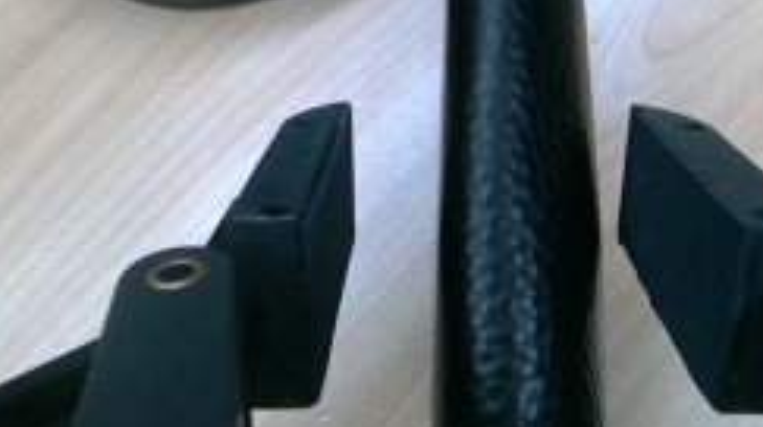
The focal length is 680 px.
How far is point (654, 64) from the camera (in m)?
0.19
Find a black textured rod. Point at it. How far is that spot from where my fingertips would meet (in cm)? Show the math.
Where the fingertips would meet: pixel (482, 165), depth ≈ 11.4 cm
Black textured rod: pixel (519, 249), depth ≈ 9.0 cm
Ahead = object depth - fingertip depth = 9.0 - 11.4 = -2.4 cm
Right of the fingertips ≈ 0.3 cm
Down from the fingertips ≈ 1.0 cm
Total distance = sqrt(ahead^2 + right^2 + down^2) = sqrt((-2.4)^2 + 0.3^2 + 1.0^2) = 2.6 cm
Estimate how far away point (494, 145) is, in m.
0.10
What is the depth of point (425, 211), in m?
0.19
